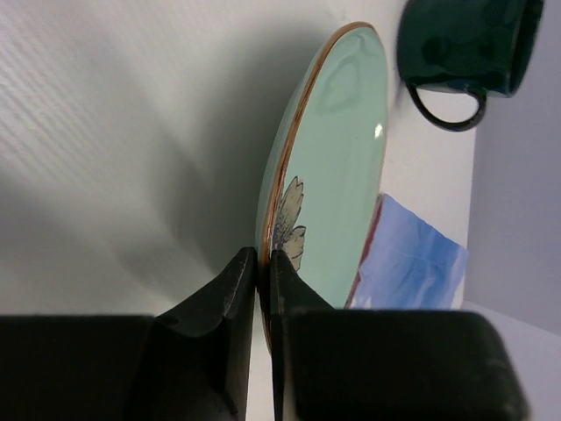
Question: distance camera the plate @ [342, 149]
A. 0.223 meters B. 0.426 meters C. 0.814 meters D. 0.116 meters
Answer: A. 0.223 meters

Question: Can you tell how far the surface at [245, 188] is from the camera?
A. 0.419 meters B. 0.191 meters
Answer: B. 0.191 meters

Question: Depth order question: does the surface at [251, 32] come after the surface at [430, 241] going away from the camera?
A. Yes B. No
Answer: B. No

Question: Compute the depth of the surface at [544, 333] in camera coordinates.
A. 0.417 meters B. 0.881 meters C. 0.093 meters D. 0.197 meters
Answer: B. 0.881 meters

